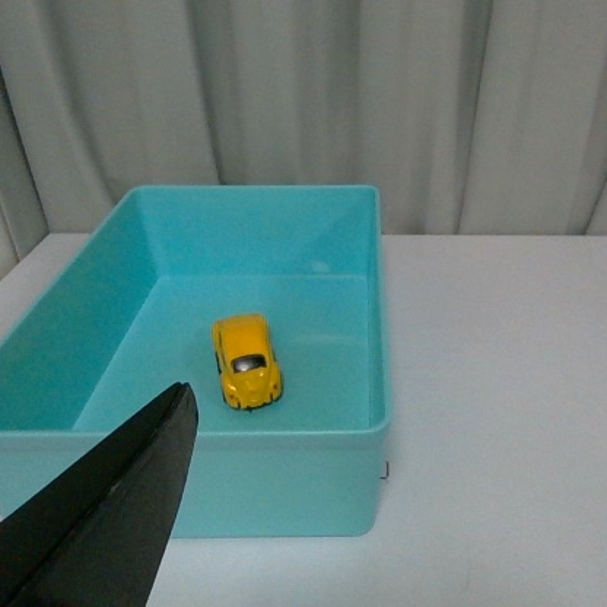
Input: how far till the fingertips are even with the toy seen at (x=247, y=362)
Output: Roughly 26 centimetres ahead of the tips.
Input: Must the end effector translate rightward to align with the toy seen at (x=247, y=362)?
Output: No
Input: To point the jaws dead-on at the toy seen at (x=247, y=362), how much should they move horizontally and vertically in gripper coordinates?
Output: Go 10 centimetres left and 21 centimetres down.
